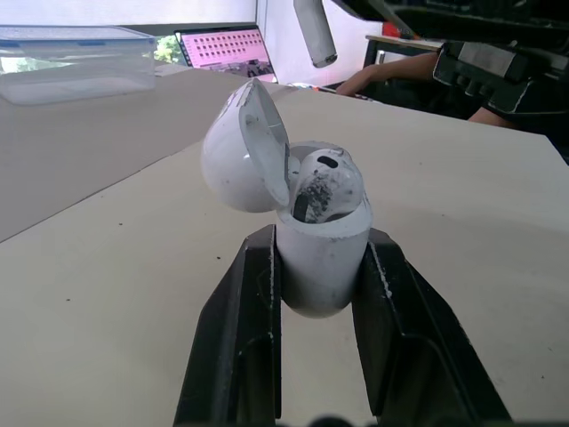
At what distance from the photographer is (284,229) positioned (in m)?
0.069

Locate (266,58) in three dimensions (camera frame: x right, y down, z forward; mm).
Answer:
(-59, -477, 1074)

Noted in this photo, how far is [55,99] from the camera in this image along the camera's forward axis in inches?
15.92

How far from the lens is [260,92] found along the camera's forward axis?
0.079 metres

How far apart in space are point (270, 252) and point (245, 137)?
0.026 meters

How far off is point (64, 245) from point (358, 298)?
193 mm

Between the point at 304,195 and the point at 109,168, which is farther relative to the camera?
the point at 109,168

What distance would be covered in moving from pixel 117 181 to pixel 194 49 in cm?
73.0

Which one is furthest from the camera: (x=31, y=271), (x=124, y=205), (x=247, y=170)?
(x=124, y=205)

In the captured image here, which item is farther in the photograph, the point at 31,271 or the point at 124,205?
the point at 124,205

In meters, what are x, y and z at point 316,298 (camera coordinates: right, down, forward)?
(0.007, 0.019, 0.076)

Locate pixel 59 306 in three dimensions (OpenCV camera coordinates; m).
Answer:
(-0.109, 0.045, 0.166)

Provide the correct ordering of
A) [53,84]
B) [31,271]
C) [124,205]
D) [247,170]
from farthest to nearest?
1. [53,84]
2. [124,205]
3. [31,271]
4. [247,170]

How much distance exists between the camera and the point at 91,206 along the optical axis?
24.0 centimetres

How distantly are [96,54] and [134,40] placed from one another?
54mm

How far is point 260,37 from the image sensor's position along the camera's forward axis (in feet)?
3.526

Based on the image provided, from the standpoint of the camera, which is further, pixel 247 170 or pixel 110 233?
pixel 110 233

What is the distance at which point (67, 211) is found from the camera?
0.233 metres

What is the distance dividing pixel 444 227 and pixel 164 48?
92.1 cm

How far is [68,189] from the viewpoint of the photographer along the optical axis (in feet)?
0.837

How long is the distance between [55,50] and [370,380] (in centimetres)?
46.9

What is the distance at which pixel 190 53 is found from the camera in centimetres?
87.4

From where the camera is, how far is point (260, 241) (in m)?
0.079
